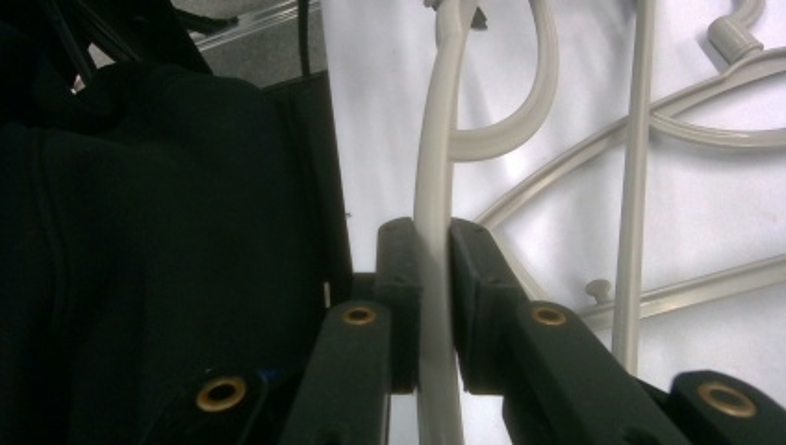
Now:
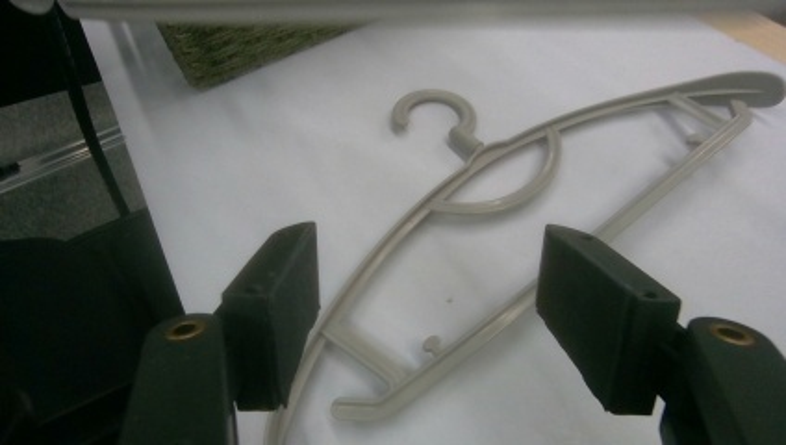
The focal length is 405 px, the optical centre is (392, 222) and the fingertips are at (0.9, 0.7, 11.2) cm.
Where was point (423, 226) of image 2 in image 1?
[630, 145]
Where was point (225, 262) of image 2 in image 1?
[388, 139]
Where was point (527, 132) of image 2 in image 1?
out of view
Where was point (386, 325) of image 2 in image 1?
[545, 249]
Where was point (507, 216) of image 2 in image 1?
[760, 157]
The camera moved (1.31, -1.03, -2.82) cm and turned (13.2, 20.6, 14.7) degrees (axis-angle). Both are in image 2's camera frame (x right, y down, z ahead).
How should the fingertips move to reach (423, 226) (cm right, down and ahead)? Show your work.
In image 1: (630, 145)
Lens distortion: small
With the camera's turn undone = (630, 145) rotated by (-13.2, -20.6, -14.7) degrees = (448, 210)
Disparity in x = 448 - 423 = 25 px
Pixels from centre = 448 - 392 = 56 px
Depth = (focal length * move right - pixels from centre * move ahead) / disparity = (405 * 1.31 - 56 * (-2.82)) / 25 = (530.55 - (-157.92)) / 25 = 688.47 / 25 = 27.5 cm
Right of the camera = (x - centre x) * depth / focal length = (423 - 392) * 27.5 / 405 = 2.1 cm
Down from the camera = (y - centre y) * depth / focal length = (226 - 222) * 27.5 / 405 = 0.3 cm
From the fingertips = (right, down, depth) - fingertips = (2.1, 0.3, 27.5) - (0.9, 0.7, 11.2) = (1.2, -0.4, 16.3) cm
Would the fingertips close on that exact spot? no
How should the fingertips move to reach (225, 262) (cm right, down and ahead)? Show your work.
In image 1: (388, 139)
Lens distortion: small
With the camera's turn undone = (388, 139) rotated by (-13.2, -20.6, -14.7) degrees = (227, 254)
Disparity in y = 254 - 262 = -8 px, too small to triangulate
Depth by eye: about 26.0 cm
Right of the camera = (x - centre x) * depth / focal length = (225 - 392) * 26.0 / 405 = -10.7 cm
Down from the camera = (y - centre y) * depth / focal length = (262 - 222) * 26.0 / 405 = 2.6 cm
From the fingertips = (right, down, depth) - fingertips = (-10.7, 2.6, 26.0) - (0.9, 0.7, 11.2) = (-11.6, 1.9, 14.8) cm
Would the fingertips close on that exact spot? no
